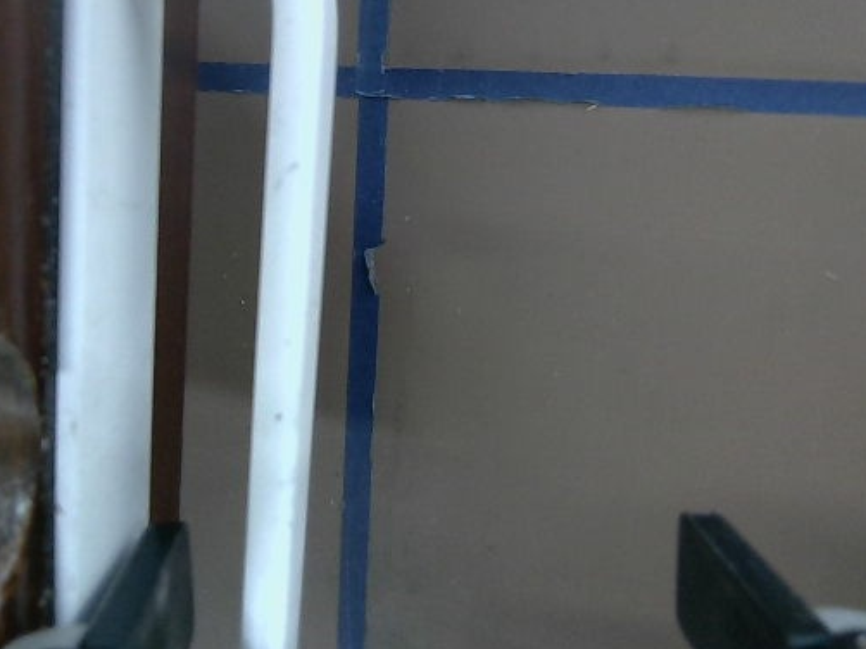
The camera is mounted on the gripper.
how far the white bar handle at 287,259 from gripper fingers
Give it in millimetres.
79 mm.

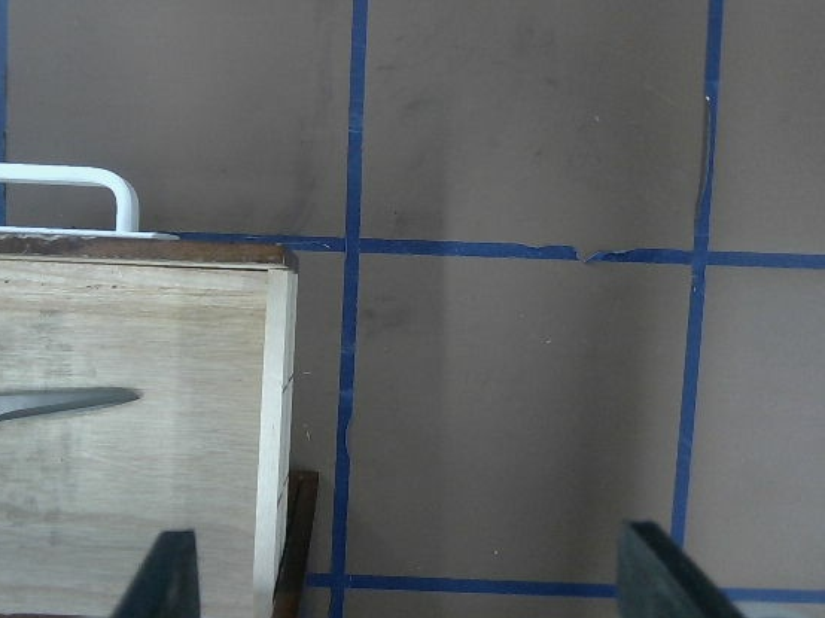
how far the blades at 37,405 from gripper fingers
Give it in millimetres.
253 mm.

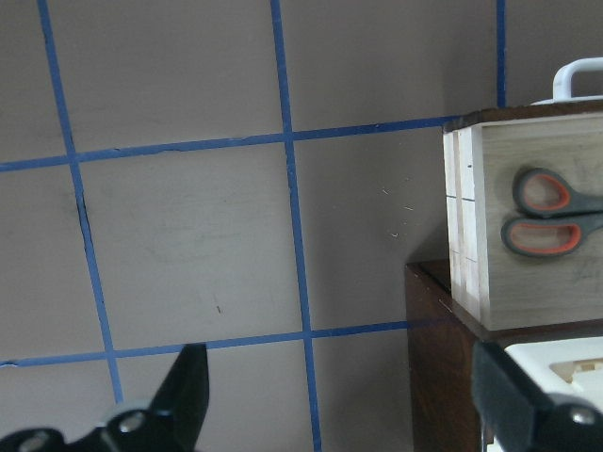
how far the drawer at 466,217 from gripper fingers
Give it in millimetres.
262 mm.

